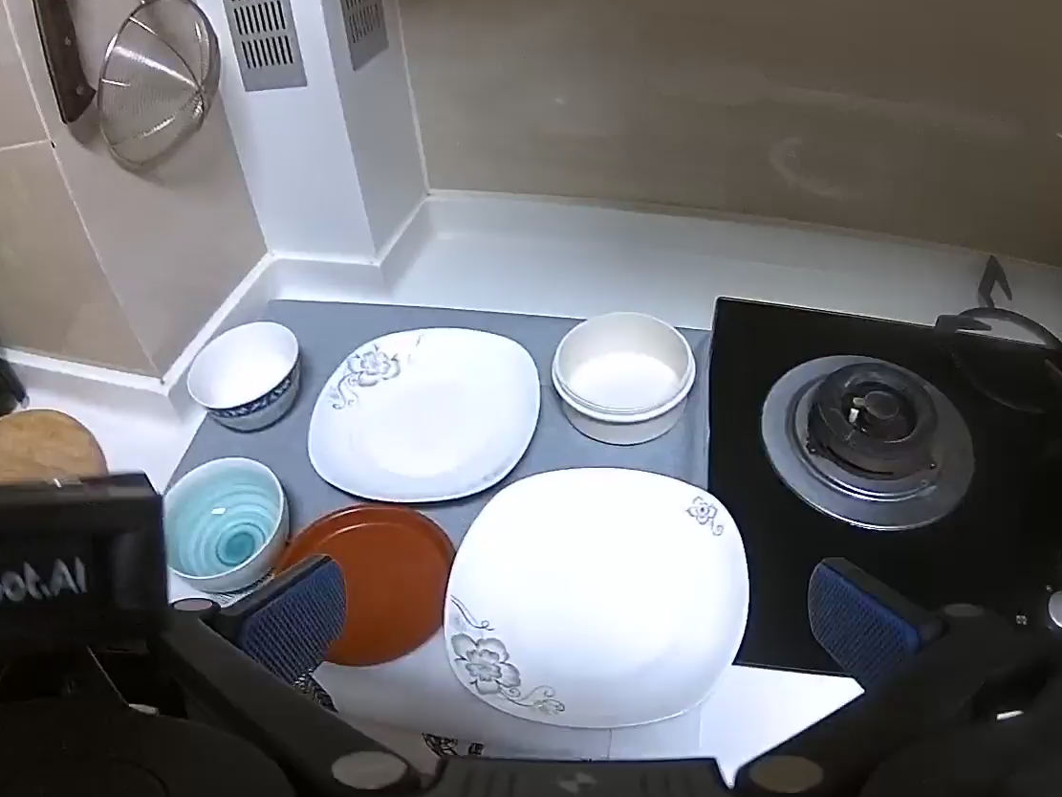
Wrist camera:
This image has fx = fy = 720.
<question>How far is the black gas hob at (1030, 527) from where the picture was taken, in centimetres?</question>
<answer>54.4 cm.</answer>
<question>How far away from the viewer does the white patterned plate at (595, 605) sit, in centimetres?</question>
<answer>49.6 cm.</answer>
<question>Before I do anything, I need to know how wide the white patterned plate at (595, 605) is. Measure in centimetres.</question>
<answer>20.9 cm.</answer>
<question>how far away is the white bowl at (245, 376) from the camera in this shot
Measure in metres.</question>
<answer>0.624 m.</answer>
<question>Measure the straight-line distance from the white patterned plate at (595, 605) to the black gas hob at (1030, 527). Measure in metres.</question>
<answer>0.390 m.</answer>
